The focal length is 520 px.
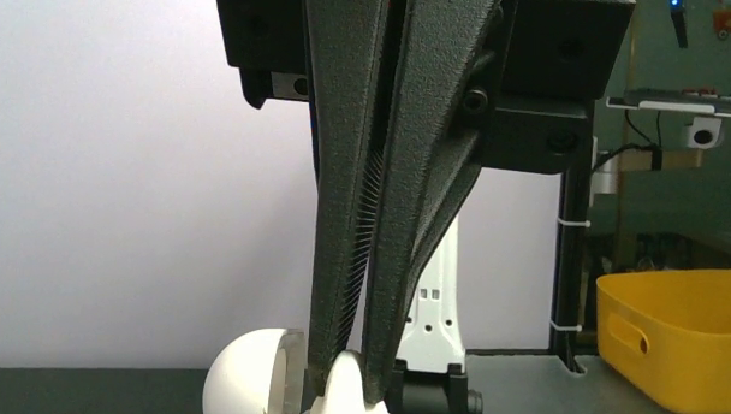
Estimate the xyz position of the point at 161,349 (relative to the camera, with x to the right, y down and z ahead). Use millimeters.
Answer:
(-309, 215, 781)

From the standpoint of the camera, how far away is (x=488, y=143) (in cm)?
13.9

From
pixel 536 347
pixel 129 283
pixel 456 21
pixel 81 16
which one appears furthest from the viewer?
pixel 536 347

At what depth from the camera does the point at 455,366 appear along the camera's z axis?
44.8 cm

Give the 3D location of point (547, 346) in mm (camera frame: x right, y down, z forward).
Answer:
(280, 214, 823)

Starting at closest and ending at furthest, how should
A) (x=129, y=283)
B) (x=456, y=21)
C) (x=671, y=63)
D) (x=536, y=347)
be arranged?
(x=456, y=21) < (x=129, y=283) < (x=536, y=347) < (x=671, y=63)

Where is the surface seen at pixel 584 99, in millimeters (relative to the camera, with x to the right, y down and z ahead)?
(56, -27, 135)

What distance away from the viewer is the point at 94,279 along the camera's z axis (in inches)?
30.00

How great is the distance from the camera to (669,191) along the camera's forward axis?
2.59 metres

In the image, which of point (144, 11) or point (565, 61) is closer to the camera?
point (565, 61)

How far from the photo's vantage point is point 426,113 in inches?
3.54

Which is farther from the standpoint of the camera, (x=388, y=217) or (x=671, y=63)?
(x=671, y=63)

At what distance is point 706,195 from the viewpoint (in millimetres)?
2597

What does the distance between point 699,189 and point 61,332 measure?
2773 millimetres

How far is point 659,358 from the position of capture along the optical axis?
665 millimetres

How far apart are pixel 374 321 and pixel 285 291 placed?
0.70 metres

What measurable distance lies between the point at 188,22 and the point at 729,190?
2.75 meters

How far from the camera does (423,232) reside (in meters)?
0.10

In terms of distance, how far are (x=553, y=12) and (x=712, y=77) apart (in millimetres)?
2862

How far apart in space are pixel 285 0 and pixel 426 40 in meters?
0.05

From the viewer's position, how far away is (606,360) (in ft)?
2.53

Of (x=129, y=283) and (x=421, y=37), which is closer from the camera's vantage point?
(x=421, y=37)

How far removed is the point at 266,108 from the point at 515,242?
0.41m
